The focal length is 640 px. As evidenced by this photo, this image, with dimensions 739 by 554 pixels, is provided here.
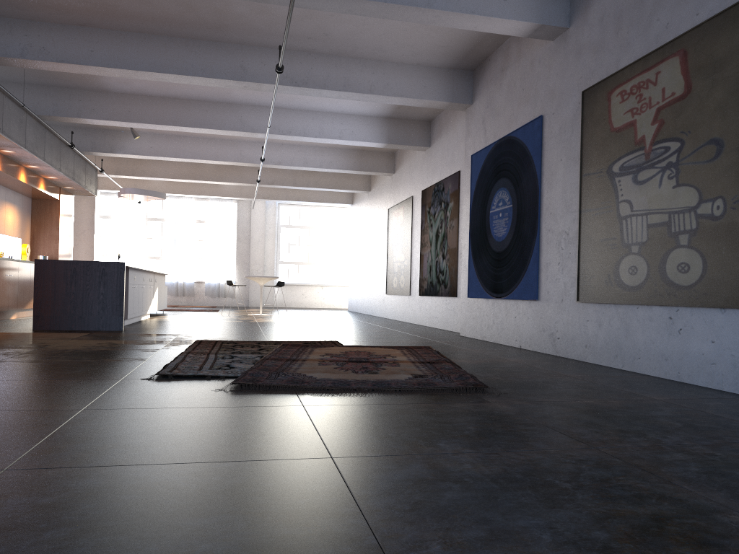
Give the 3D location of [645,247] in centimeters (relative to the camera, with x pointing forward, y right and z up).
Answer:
(535, 208, 37)

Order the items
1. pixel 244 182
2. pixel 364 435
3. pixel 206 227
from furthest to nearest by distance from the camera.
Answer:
pixel 206 227
pixel 244 182
pixel 364 435

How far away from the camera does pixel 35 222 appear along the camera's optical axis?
13613 millimetres

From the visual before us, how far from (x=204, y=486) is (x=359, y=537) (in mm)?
637

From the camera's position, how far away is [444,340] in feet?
28.1

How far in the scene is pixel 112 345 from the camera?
673 centimetres

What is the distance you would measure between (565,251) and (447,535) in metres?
5.40

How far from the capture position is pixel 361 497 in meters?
1.95

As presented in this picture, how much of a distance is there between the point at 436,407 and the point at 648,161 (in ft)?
10.3

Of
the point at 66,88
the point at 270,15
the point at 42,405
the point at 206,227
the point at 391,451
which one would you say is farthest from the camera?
the point at 206,227

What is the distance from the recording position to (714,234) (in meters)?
4.58

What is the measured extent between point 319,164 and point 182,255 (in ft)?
30.5

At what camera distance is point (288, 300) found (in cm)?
2320

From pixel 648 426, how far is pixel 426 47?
22.5 feet

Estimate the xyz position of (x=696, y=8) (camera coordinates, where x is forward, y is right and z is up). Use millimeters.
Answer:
(4842, 2272, 2143)

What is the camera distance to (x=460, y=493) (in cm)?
201

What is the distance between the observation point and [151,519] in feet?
5.65

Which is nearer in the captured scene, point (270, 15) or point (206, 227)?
point (270, 15)

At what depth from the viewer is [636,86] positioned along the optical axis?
5.53 meters

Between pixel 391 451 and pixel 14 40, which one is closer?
pixel 391 451

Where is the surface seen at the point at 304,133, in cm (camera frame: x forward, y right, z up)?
(1181, -170, 291)

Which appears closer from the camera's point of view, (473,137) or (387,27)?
(387,27)

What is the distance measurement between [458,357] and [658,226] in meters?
2.25
